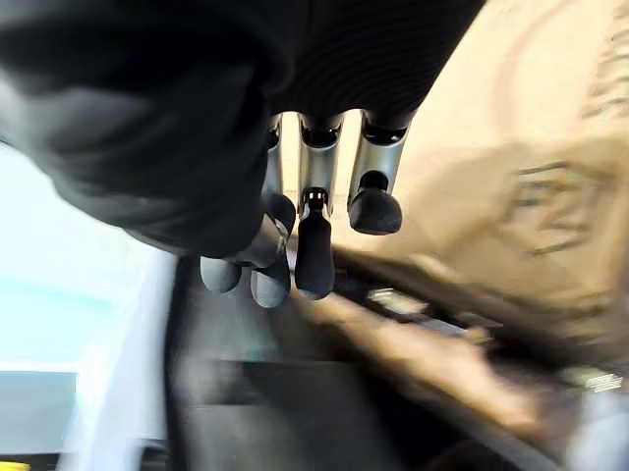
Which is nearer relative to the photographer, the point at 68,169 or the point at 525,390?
the point at 68,169

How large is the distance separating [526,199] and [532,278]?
0.042m

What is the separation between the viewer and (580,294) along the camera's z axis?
0.138 metres

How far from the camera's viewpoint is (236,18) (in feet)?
0.149

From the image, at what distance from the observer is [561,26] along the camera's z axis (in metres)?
0.165

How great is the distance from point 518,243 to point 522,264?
1.1cm

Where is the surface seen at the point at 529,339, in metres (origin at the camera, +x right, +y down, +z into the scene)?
(0.110, 0.042, 0.148)

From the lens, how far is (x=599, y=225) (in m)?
0.140

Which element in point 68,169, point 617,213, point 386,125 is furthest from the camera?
point 617,213

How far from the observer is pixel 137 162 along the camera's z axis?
4.9cm

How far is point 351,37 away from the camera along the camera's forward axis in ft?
0.197

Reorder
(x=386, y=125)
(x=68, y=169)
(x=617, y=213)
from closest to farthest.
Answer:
(x=68, y=169) → (x=386, y=125) → (x=617, y=213)

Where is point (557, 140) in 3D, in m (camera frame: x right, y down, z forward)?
(0.133, -0.057, 0.160)

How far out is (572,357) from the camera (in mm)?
135

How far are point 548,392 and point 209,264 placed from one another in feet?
0.484

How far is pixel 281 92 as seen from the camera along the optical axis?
7.3cm

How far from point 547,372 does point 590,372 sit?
0.015 m

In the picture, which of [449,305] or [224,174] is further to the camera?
[449,305]

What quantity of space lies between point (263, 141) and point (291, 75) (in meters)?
0.014

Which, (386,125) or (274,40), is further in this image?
(386,125)

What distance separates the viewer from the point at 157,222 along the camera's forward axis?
0.202ft

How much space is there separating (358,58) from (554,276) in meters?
0.145

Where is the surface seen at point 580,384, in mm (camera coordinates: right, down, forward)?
(115, 55, 126)
